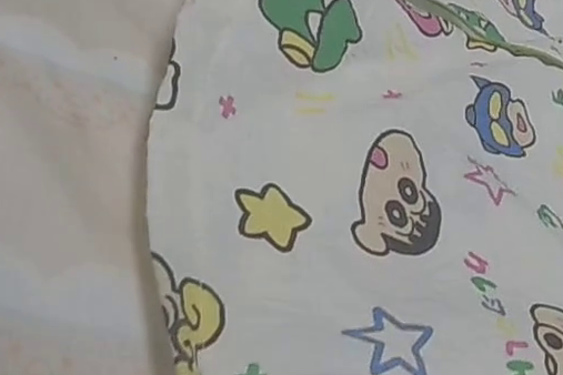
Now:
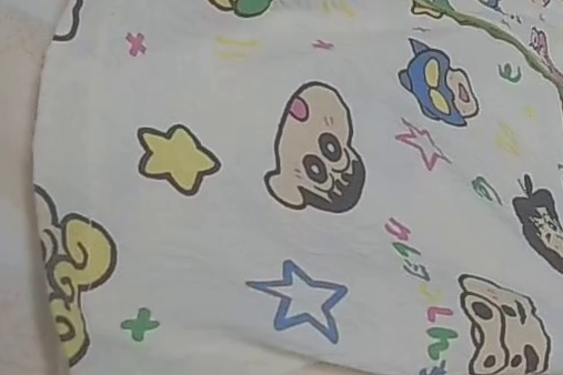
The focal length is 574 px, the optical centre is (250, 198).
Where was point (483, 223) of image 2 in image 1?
[550, 251]
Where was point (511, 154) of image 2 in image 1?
out of view
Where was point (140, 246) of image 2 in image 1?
[245, 305]
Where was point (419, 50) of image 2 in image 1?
[481, 85]
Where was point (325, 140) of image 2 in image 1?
[403, 184]
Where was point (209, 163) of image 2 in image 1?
[301, 219]
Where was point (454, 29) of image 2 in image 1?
[509, 61]
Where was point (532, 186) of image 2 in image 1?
out of view
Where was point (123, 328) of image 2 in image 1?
out of view
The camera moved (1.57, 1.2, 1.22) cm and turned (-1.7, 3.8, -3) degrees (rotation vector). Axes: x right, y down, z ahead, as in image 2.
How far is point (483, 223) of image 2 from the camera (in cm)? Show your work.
Match in image 1: (550, 251)
Lens distortion: too large to triangulate
Estimated depth ≈ 20.5 cm
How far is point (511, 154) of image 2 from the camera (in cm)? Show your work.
Match in image 1: out of view, so can't triangulate
Estimated depth ≈ 25.3 cm
